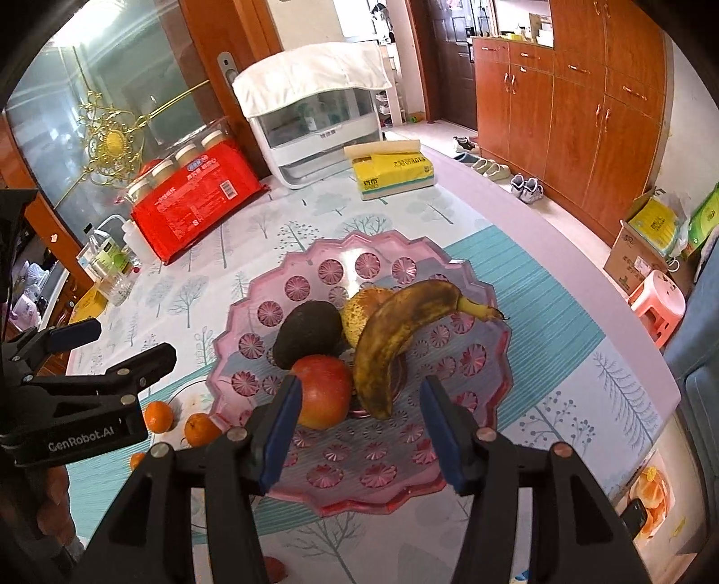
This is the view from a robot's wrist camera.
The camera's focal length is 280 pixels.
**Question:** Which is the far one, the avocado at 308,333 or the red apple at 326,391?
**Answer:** The avocado.

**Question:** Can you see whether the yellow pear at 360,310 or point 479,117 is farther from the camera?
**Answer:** Point 479,117.

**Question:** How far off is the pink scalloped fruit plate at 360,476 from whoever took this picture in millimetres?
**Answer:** 183 mm.

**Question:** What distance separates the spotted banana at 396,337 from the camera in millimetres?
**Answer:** 208 mm.

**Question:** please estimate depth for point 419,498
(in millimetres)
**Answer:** 196 mm.

